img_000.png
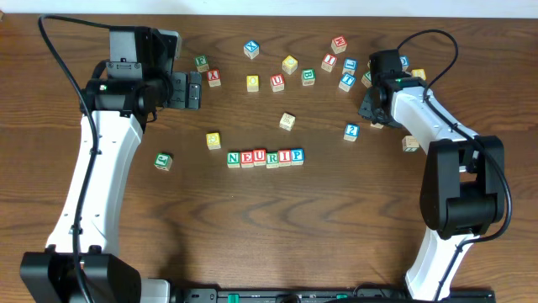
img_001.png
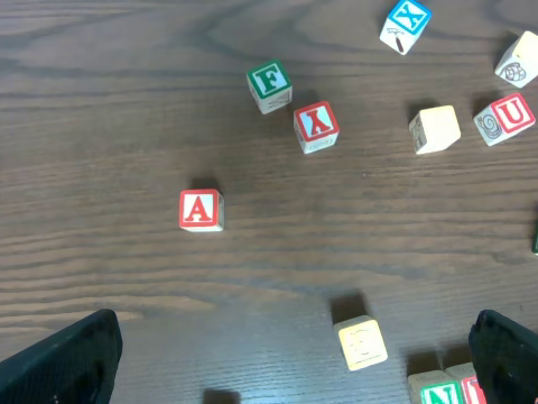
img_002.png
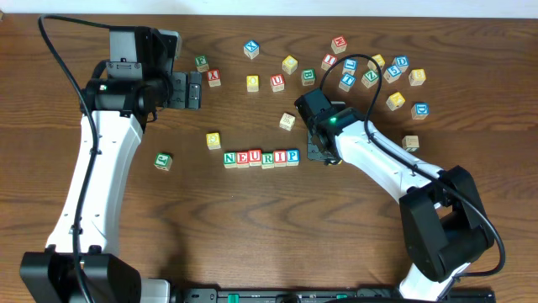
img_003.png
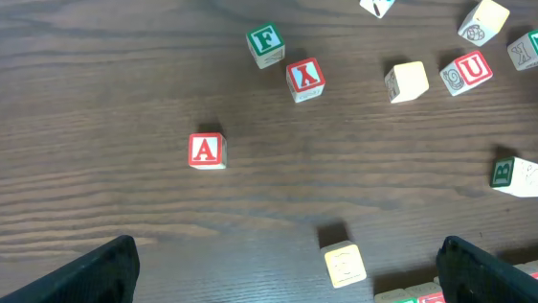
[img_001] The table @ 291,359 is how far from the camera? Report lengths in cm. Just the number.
29.6
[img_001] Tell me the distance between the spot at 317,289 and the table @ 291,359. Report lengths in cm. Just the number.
6.1
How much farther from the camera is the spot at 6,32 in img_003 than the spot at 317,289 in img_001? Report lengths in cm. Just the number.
5.1
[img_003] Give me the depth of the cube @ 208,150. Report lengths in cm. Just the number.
29.2
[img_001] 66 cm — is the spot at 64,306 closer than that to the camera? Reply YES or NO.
YES
